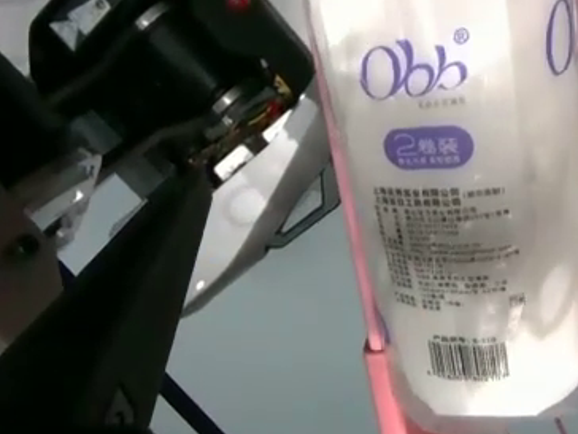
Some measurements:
The depth of the white pack located at (472,156) is 13.6cm.
Measured point to point, the white pack located at (472,156) and point (370,21) are 4.5cm apart.
In camera coordinates, point (46,264) has a depth of 26.1cm.
Point (391,148) lies at a distance from point (429,250) of about 3.4cm.
